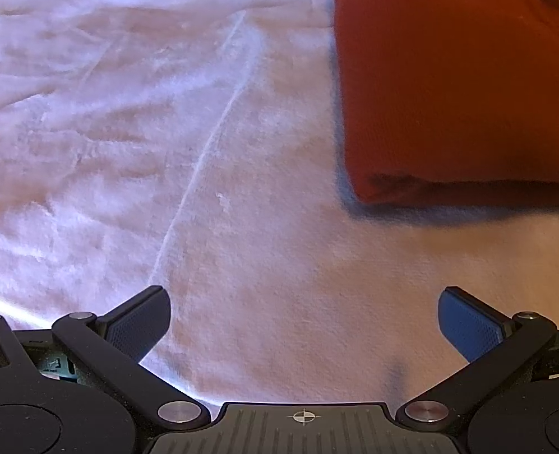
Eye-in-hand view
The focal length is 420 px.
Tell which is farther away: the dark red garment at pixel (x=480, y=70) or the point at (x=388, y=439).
Probably the dark red garment at pixel (x=480, y=70).
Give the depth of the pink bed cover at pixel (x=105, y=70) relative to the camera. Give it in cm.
That's 29.3 centimetres.
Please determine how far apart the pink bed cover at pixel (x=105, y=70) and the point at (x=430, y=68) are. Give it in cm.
Roughly 24.0 centimetres in a straight line.
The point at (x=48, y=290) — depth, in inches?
It's about 9.0 inches away.
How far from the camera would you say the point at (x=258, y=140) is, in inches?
9.7 inches or so.
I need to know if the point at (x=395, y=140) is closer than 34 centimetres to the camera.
yes
